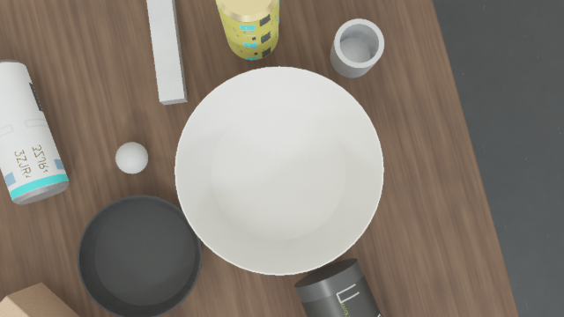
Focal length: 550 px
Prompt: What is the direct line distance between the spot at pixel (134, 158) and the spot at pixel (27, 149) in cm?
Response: Roughly 9.6 centimetres

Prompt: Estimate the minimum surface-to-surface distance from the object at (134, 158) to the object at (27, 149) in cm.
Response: Roughly 4.9 centimetres

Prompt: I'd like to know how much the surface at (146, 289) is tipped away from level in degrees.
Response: Roughly 0°

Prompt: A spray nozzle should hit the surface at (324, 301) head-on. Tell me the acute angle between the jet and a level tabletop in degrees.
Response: Roughly 68°

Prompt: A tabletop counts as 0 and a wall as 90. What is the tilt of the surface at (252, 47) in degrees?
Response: Roughly 90°

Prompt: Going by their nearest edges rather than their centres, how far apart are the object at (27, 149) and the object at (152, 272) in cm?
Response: Roughly 4.0 centimetres

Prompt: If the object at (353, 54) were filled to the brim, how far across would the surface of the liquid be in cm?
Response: Roughly 3.8 centimetres

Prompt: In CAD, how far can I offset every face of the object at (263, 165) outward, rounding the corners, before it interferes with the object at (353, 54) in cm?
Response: Roughly 3.1 centimetres

